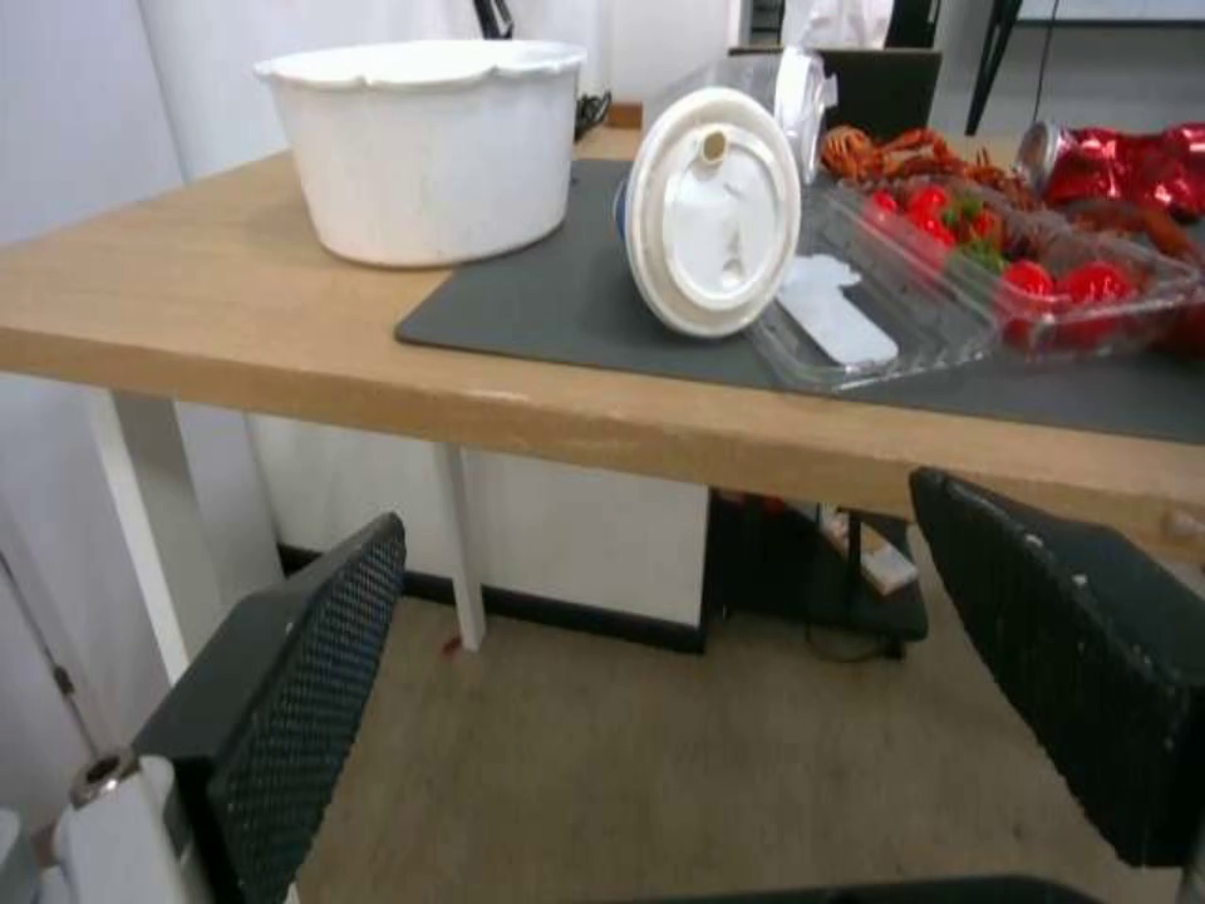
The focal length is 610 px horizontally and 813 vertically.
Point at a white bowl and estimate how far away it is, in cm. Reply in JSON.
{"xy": [433, 146], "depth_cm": 36.5}
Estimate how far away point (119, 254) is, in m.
0.442
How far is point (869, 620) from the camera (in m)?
1.140
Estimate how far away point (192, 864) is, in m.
0.067
